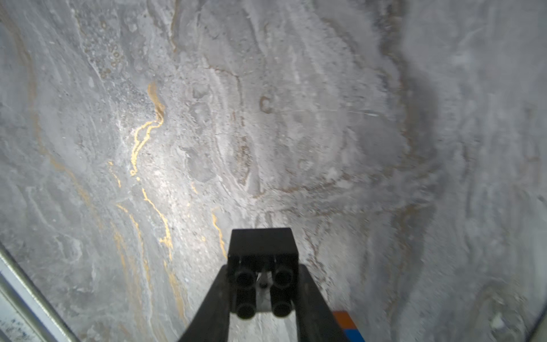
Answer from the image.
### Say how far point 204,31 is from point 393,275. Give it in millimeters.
294 millimetres

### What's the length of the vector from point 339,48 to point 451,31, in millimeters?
118 millimetres

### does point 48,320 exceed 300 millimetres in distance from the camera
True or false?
false

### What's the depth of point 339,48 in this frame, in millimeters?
171 millimetres

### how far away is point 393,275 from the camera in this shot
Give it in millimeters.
215 millimetres

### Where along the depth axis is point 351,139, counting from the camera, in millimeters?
185 millimetres

